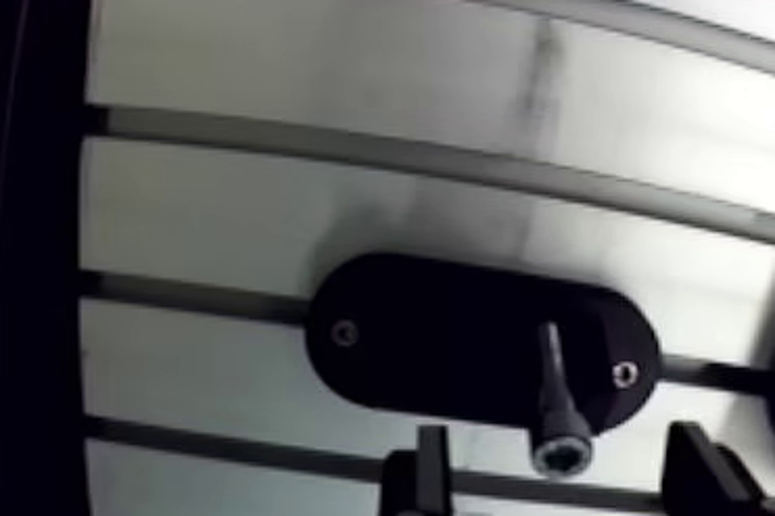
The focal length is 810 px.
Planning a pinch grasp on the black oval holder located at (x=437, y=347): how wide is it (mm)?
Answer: 43
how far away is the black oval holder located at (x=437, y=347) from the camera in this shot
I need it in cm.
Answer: 22.2
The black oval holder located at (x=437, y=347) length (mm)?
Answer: 105
